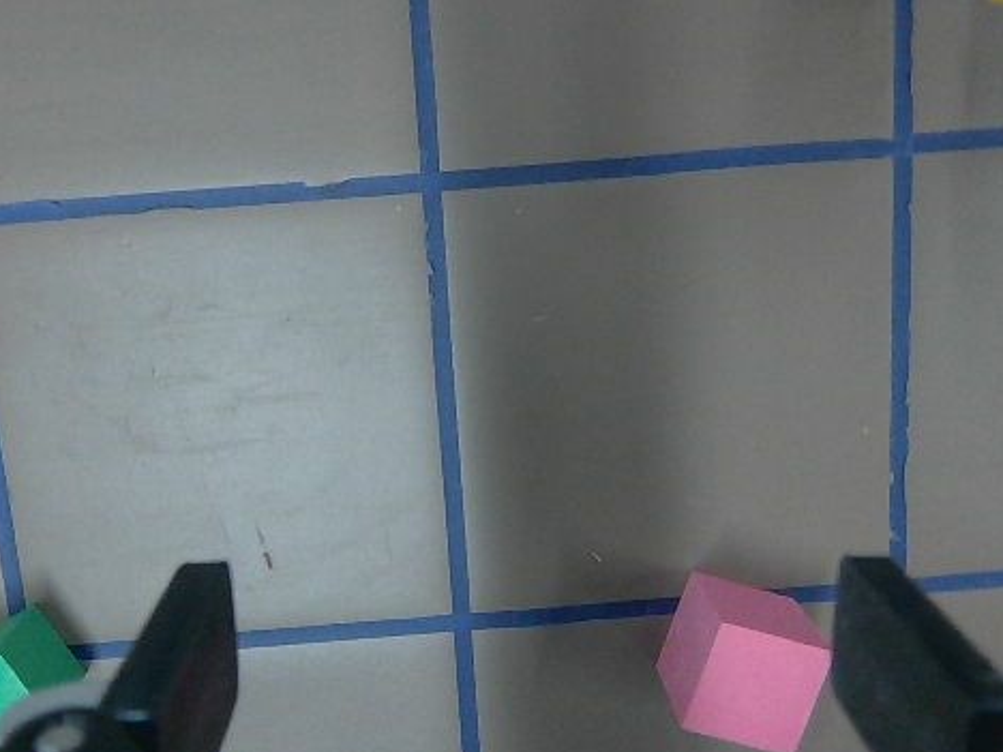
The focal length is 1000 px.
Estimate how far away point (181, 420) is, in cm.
52.1
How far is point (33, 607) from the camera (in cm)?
53.6
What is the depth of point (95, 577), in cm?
53.5
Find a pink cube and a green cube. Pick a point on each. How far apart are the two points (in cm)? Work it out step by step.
Pink cube: at (746, 658), depth ≈ 48.5 cm
Green cube: at (22, 658), depth ≈ 50.5 cm
Gap across the image ≈ 36.0 cm
Depth gap = 50.5 - 48.5 = 2.0 cm
Distance = sqrt(gap across the image^2 + depth gap^2) = sqrt(36.0^2 + 2.0^2) = 36.1 cm
